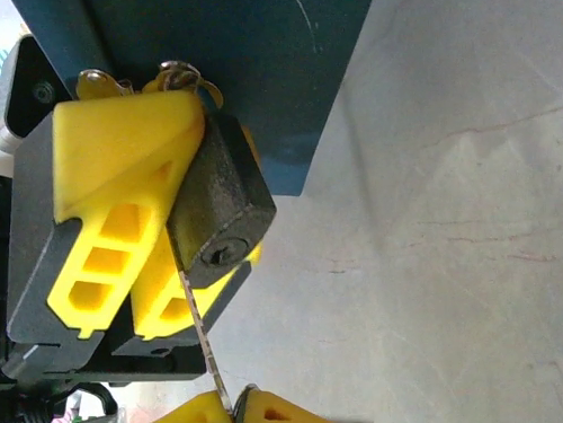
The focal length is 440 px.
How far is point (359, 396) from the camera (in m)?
0.151
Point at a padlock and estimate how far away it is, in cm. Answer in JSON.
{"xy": [228, 206], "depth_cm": 9.0}
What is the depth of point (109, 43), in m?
0.101
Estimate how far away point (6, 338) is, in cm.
12.9
